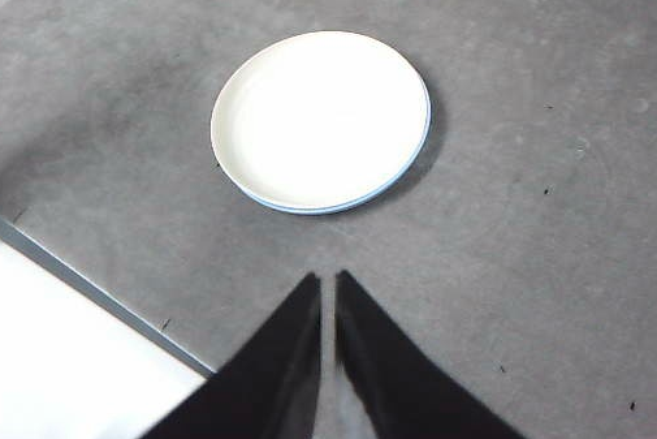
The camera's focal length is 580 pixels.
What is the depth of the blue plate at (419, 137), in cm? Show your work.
Real size ≈ 19.7 cm
Edges: (247, 195), (393, 48)
Apparent size = √((393 - 247)² + (195 - 48)²) = 207 px
Distance from the camera = focal length · real size / apparent size = 580 · 19.7 / 207 = 55.2 cm
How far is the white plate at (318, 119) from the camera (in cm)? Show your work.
Real size ≈ 19.7 cm
Edges: (247, 195), (393, 48)
Apparent size = √((393 - 247)² + (195 - 48)²) = 207 px
Distance from the camera = focal length · real size / apparent size = 580 · 19.7 / 207 = 55.2 cm
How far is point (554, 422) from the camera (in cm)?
38.3
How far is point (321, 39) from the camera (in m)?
0.600
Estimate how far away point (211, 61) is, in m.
0.662
